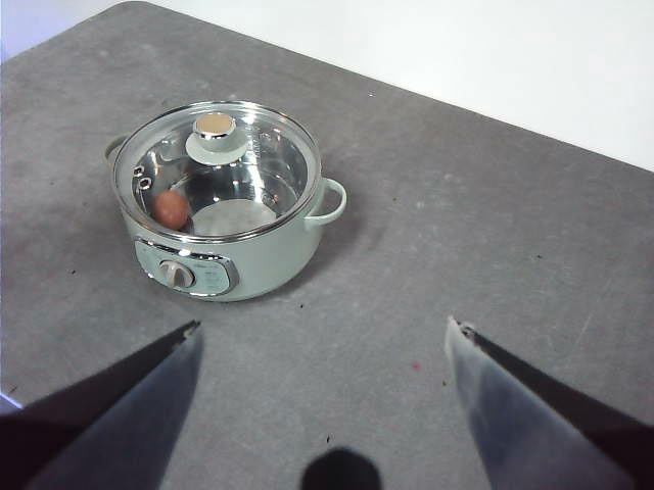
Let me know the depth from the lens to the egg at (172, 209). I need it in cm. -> 56.6 centimeters from the camera.
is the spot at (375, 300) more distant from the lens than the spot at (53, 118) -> No.
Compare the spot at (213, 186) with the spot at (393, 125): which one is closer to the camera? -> The spot at (213, 186) is in front.
